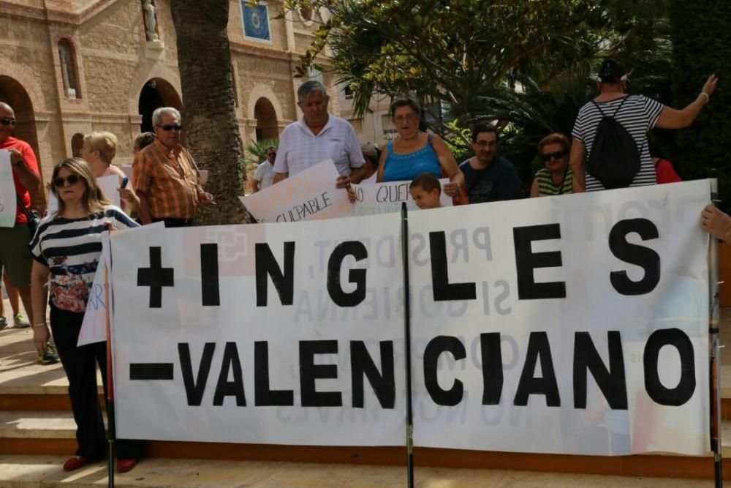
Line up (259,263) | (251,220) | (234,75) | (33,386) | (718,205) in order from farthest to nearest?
1. (234,75)
2. (251,220)
3. (718,205)
4. (33,386)
5. (259,263)

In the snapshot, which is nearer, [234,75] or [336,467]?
[336,467]

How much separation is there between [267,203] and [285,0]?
9.27 metres

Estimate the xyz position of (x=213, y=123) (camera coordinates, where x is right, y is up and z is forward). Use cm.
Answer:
(-143, 113, 805)

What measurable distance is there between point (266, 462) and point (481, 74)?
9849 millimetres

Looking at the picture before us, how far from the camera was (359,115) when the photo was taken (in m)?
15.1

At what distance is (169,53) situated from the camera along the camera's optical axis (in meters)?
24.3

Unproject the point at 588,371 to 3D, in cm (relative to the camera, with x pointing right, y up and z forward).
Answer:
(103, -59, 395)

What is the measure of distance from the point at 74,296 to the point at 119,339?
36 centimetres

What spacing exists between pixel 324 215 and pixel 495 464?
7.19 feet

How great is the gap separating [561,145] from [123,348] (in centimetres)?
332

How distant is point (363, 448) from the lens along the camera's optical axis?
4.71 metres

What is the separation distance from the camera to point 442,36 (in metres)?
13.5

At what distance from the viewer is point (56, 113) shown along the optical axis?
797 inches

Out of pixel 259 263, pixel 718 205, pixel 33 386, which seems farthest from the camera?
pixel 718 205

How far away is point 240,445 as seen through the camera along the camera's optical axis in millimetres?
4938

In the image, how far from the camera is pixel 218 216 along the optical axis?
8.37 meters

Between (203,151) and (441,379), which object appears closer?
(441,379)

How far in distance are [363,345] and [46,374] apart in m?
3.01

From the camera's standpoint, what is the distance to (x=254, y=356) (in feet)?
15.2

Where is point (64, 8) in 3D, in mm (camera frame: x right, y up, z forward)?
(-7186, 5623, 20469)

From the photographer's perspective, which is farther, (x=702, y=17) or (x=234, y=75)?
(x=234, y=75)

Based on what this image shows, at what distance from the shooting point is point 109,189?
6773 millimetres
